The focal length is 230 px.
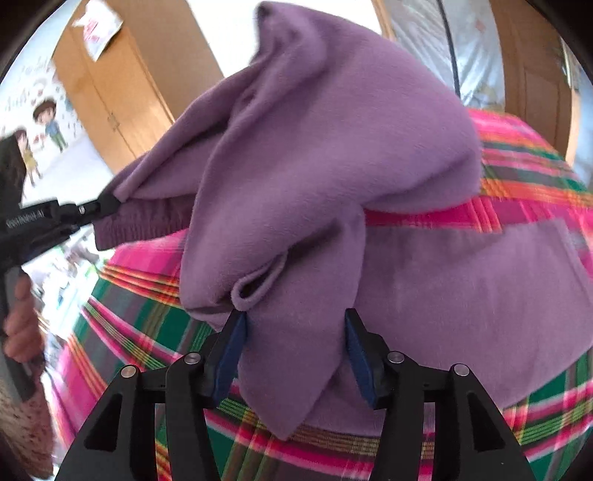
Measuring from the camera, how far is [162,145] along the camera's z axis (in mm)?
124

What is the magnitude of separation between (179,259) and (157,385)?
18.0cm

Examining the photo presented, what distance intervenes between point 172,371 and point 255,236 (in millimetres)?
63

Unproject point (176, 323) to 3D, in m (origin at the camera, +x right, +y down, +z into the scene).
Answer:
(-0.098, 0.057, 0.164)

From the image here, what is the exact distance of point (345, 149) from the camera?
0.083 metres

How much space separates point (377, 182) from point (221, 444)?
15.9cm

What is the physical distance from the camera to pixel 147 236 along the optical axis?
6.60 inches

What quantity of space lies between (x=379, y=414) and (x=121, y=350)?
0.739ft

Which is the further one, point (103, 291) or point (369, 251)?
point (103, 291)

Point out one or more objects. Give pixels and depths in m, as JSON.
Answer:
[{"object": "garment", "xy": [297, 333], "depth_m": 0.104}, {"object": "ribbed hem", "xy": [141, 222], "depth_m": 0.158}]

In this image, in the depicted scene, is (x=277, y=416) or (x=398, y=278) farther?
(x=398, y=278)

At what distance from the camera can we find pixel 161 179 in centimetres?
14.2

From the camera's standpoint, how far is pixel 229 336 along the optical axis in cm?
8.8

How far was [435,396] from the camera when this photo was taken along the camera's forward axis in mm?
60

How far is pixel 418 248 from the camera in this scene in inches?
5.45

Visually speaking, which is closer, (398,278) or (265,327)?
(265,327)

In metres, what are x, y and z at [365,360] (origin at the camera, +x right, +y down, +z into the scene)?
(0.026, 0.039, 0.075)

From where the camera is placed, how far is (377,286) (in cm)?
13.2
